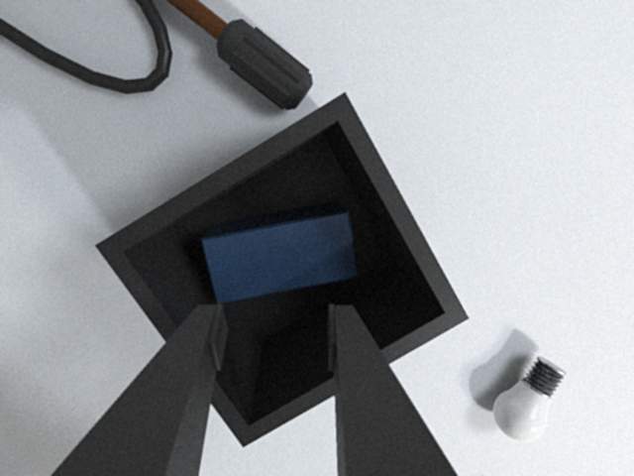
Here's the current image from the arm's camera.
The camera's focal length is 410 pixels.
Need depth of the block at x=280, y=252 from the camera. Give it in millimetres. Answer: 175mm
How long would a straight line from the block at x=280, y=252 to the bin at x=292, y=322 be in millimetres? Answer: 67mm
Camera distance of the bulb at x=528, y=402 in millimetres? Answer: 226mm
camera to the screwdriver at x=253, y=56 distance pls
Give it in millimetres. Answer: 185mm
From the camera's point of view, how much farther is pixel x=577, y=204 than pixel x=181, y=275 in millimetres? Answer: 53mm
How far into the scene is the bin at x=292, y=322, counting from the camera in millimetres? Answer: 228mm
